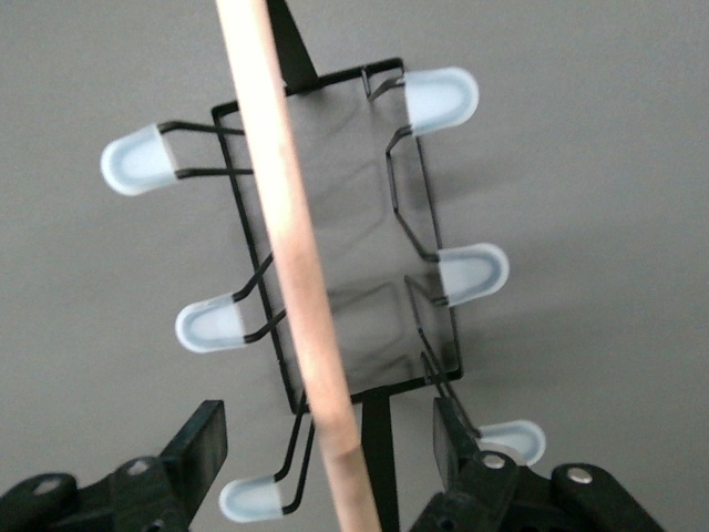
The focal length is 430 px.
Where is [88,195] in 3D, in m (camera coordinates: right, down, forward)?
(-0.189, -0.053, 0.298)

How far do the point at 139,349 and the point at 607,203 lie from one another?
0.353 metres

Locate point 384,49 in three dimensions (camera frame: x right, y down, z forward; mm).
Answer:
(18, -145, 279)

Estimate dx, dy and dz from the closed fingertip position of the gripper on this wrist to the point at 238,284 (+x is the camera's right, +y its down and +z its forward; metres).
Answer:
(-0.075, -0.053, 0.144)

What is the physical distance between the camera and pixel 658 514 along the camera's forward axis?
337 millimetres

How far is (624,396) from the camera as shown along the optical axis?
320 millimetres

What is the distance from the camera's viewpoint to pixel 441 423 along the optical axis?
0.451ft

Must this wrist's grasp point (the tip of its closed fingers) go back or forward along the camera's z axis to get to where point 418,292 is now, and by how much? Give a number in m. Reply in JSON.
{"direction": "forward", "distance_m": 0.143}

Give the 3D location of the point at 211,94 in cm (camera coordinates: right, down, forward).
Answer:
(-9.8, -11.8, 28.5)

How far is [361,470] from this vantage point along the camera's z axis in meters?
0.145

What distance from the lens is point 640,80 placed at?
0.280 meters

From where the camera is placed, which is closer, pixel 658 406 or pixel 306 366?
pixel 306 366

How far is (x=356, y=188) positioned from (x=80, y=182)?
0.192m

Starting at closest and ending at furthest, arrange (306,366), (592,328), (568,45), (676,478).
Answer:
1. (306,366)
2. (568,45)
3. (592,328)
4. (676,478)

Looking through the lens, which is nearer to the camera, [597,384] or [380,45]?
[380,45]

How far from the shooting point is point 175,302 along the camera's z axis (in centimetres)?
31.1

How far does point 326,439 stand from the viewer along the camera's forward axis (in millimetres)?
139

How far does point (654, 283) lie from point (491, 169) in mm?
145

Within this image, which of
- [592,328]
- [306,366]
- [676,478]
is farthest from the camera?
[676,478]

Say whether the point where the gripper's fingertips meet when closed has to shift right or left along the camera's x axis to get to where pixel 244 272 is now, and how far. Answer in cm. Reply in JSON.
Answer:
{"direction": "left", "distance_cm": 7.1}

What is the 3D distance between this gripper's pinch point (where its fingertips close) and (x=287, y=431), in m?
0.180

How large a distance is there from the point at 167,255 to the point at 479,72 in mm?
247

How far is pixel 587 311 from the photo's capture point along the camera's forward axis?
1.014ft

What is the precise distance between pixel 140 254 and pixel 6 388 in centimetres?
15.3

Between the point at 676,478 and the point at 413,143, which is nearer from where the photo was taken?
the point at 413,143

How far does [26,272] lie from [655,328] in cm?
46.0

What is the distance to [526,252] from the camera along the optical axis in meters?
0.302
